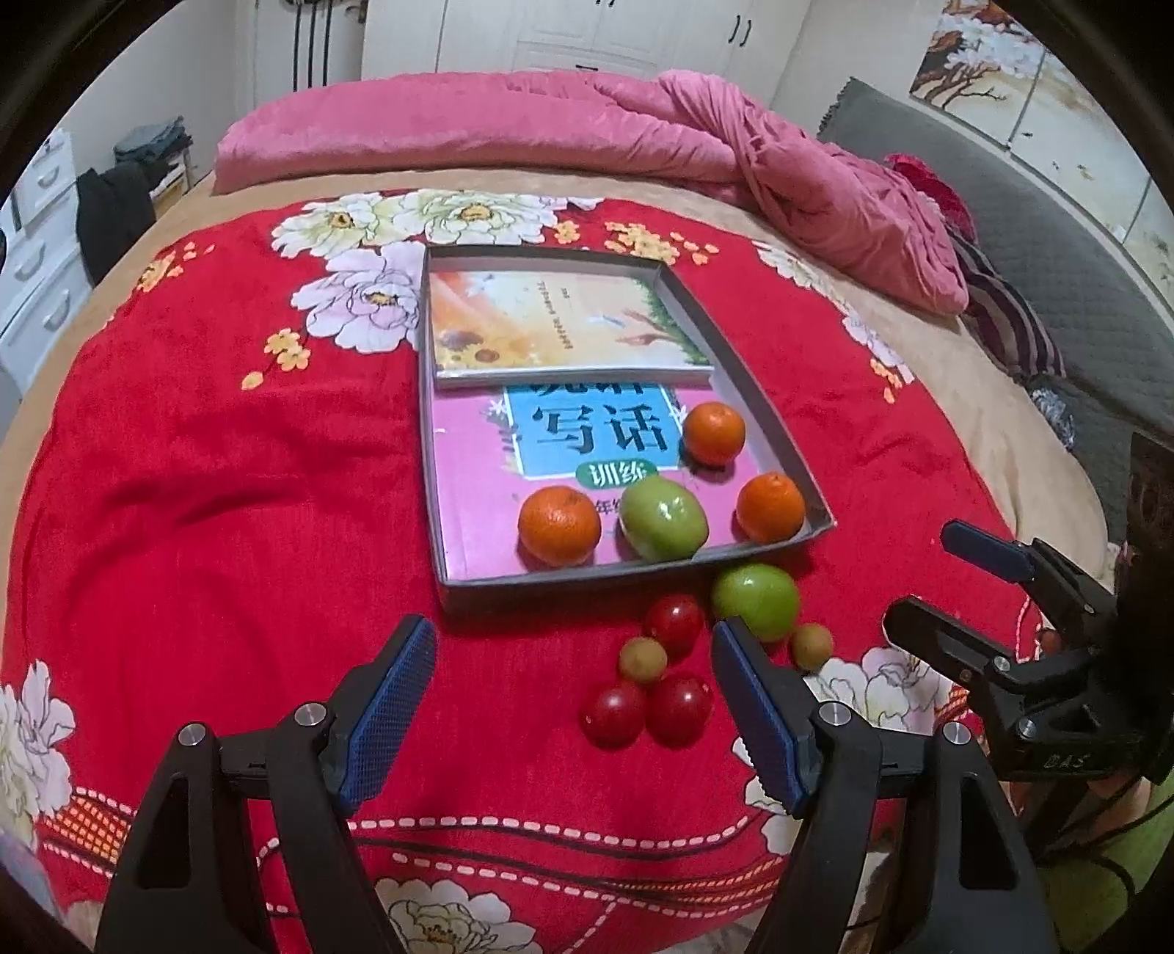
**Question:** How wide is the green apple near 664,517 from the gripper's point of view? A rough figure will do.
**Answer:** 4 cm or so.

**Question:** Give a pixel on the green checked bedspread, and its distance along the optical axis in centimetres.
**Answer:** I can't spot any green checked bedspread.

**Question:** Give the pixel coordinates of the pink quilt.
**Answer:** 587,139

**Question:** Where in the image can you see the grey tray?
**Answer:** 763,410

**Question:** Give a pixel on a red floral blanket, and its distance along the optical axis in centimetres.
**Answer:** 219,514, 20 cm

